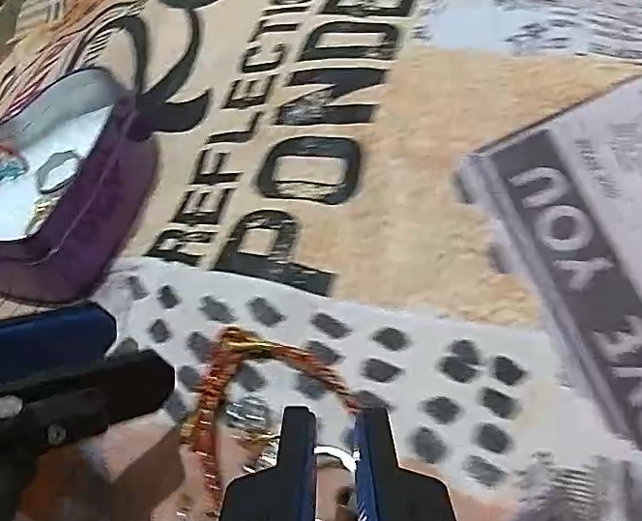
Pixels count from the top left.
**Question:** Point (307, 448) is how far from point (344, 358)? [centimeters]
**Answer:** 7.2 cm

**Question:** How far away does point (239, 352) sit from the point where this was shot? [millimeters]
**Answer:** 178 mm

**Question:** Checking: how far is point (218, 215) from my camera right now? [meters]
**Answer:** 0.211 m

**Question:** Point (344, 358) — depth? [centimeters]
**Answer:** 17.2 cm

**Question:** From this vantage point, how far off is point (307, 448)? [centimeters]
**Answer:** 10.1 cm

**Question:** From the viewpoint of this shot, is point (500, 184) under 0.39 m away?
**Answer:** yep

